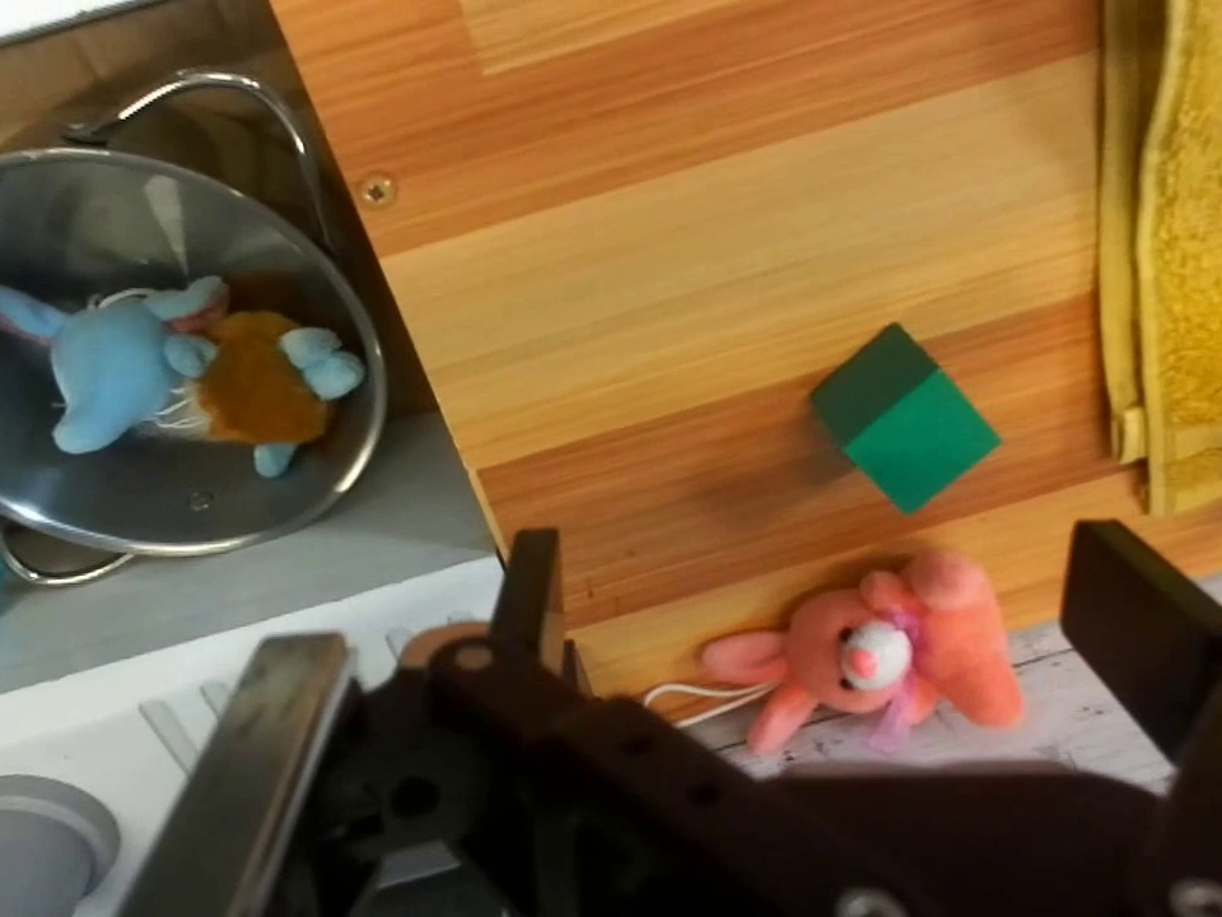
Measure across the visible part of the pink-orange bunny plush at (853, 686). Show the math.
Actual size ≈ 8.3 cm
Opposite edges: (750, 731), (1003, 622)
Size in pixels = √((1003 − 750)² + (731 − 622)²) = 275 px
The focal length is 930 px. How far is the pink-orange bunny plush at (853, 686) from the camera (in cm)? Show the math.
Depth = focal length × actual size / size in pixels = 930 × 8.3 / 275 = 28.1 cm
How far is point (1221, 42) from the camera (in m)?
0.202
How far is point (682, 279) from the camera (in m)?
0.223
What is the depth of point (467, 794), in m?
0.102
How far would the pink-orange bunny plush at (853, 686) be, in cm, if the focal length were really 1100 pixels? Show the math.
Depth = focal length × actual size / size in pixels = 1100 × 8.3 / 275 = 33.2 cm
